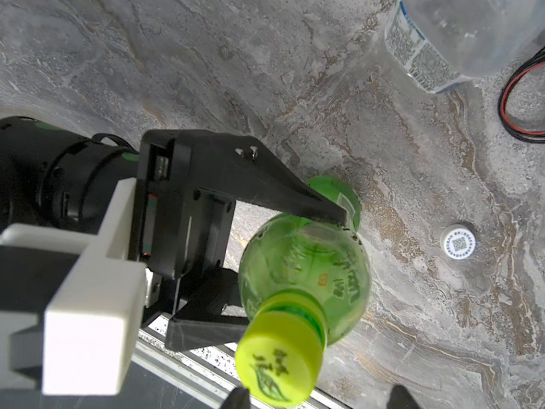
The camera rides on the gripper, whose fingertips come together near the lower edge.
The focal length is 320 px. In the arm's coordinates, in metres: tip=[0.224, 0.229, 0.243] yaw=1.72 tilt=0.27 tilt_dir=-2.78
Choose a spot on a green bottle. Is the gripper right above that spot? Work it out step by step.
Green bottle: at (323, 248)
Spot straight below the gripper: (325, 368)
Gap right in the picture ≈ -0.004 m
Gap up in the picture ≈ 0.028 m
Picture right, in the arm's axes = (cos(yaw), sin(yaw)) = (cos(1.72), sin(1.72)) = (-0.149, 0.989)
Picture up, in the arm's axes = (-sin(yaw), cos(yaw)) = (-0.989, -0.149)
Move = gap right * picture right + gap up * picture up = -0.004 * (-0.149, 0.989) + 0.028 * (-0.989, -0.149) = (-0.027, -0.008) m
Target = tip + move = (0.224, 0.229) + (-0.027, -0.008) = (0.197, 0.221) m
Length of the move = sqrt((-0.027)^2 + (-0.008)^2) = 0.028 m
Lined up (within 0.02 m)? 0.028 >= 0.02, so no
